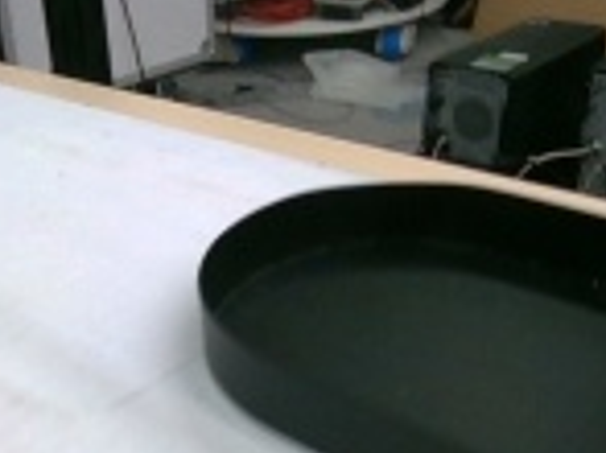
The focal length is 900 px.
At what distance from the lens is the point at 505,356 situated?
33.7 centimetres

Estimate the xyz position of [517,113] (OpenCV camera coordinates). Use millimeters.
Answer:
(380, -202, 1716)

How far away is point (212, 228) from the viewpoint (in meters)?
0.44

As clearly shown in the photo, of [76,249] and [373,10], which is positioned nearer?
[76,249]

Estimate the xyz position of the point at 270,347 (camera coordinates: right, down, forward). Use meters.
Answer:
(-0.013, 0.047, 0.342)

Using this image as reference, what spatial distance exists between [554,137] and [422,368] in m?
1.59

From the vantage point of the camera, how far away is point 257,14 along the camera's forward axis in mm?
3048

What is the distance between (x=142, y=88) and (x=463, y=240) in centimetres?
239.9

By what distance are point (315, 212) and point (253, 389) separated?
0.400 ft

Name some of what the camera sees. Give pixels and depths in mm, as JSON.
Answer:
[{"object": "tray", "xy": [455, 376], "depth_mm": 325}]

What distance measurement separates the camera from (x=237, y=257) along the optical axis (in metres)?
0.37

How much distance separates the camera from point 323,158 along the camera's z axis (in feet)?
1.89

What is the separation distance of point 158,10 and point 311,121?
1.865 ft

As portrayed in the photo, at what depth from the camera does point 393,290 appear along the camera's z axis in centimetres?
38.1

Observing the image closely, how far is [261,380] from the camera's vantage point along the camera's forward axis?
0.29 m

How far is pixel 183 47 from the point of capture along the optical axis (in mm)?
2786

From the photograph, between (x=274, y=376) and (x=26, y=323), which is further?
(x=26, y=323)

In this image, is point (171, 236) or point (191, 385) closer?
point (191, 385)
